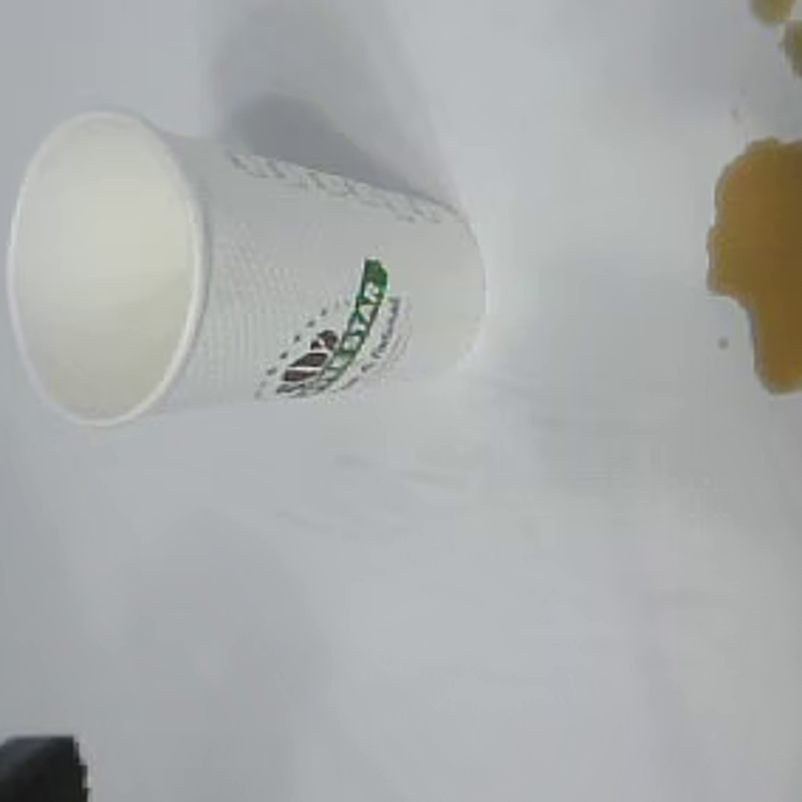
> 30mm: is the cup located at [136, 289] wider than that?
Yes.
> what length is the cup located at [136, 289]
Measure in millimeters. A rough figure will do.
129mm.
